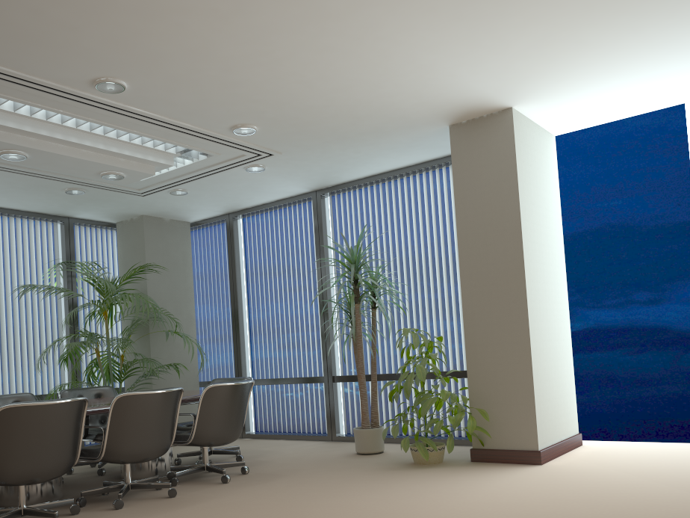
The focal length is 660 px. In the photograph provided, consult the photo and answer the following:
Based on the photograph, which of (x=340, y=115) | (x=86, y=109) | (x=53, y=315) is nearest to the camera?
(x=86, y=109)

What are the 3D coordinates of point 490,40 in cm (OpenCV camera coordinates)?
(96, -144, 457)

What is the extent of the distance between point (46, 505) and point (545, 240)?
4679 mm

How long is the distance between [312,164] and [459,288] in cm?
203

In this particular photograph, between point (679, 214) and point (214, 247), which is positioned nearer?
point (214, 247)

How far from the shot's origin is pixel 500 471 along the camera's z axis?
5214 mm

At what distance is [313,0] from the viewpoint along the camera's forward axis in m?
3.92

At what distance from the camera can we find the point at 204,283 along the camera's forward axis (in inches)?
372

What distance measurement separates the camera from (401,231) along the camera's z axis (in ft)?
24.7

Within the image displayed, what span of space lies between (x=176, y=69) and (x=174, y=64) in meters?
0.08

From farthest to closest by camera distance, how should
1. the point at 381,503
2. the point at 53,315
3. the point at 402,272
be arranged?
the point at 53,315 > the point at 402,272 > the point at 381,503

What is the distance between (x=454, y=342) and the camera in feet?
23.1

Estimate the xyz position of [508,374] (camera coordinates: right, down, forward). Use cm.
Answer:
(141, 99, 562)

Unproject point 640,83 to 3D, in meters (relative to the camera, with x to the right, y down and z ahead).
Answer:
(2.37, -1.40, 5.51)

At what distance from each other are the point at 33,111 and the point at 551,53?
3.90m

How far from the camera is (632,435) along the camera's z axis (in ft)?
95.3

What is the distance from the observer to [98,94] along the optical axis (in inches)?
195

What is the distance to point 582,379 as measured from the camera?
29.9m

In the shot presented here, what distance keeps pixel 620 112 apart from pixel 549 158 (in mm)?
713

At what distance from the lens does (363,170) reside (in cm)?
744

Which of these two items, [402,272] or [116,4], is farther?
[402,272]

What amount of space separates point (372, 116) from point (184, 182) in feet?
8.44

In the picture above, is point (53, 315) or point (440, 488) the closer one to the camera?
point (440, 488)
